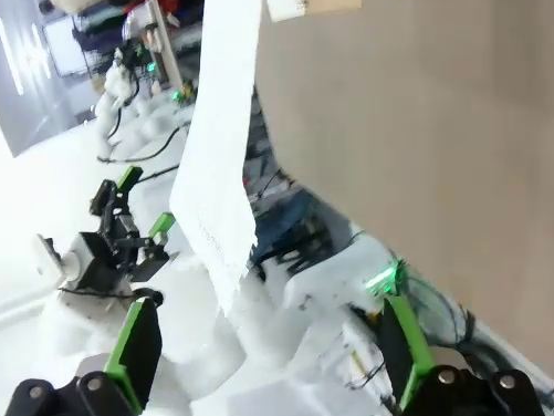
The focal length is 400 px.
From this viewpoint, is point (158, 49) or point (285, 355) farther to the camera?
point (158, 49)

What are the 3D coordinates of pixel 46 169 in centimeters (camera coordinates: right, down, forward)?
(-228.7, -36.4, 352.1)

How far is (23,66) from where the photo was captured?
426.4cm

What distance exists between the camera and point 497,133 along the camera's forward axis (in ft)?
1.028

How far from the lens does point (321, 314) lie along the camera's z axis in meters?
0.875

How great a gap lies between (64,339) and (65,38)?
615.0 cm

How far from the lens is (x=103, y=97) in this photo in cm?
230.0

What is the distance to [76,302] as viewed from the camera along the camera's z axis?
18.43 inches

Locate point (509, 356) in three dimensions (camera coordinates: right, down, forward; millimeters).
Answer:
(423, 275, 612)

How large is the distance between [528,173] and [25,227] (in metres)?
4.383

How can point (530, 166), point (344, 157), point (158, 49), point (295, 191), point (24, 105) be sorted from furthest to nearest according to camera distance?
point (24, 105) → point (295, 191) → point (158, 49) → point (344, 157) → point (530, 166)

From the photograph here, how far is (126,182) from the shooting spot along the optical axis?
51.8 centimetres

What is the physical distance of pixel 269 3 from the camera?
0.628m

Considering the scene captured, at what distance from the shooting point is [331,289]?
2.861 ft

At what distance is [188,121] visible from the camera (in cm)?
232.2

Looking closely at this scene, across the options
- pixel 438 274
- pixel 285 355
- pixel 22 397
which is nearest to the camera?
pixel 22 397

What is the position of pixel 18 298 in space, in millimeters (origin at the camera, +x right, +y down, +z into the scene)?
(-2957, 1055, 3845)

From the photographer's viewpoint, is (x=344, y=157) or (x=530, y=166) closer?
(x=530, y=166)

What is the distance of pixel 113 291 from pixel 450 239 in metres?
0.441

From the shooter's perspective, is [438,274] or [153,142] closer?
[438,274]

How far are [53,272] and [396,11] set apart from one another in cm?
48.5

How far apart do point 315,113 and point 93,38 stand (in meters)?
3.627

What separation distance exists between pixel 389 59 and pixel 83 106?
628.9 cm
